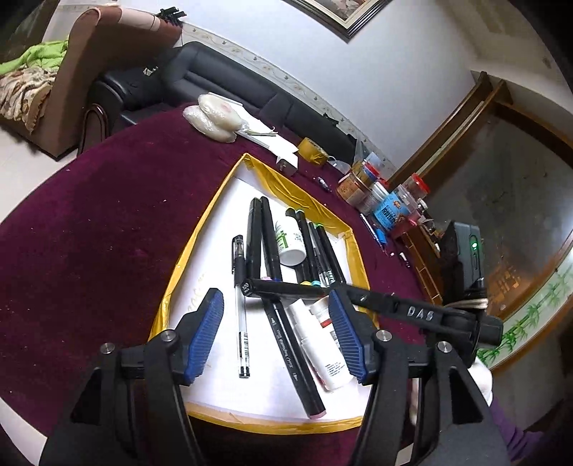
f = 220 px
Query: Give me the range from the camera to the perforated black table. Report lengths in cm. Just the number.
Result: No perforated black table in view.
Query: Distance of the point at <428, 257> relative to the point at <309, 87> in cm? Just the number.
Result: 148.4
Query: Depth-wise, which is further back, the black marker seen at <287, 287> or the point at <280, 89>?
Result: point at <280, 89>
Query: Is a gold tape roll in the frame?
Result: Yes.
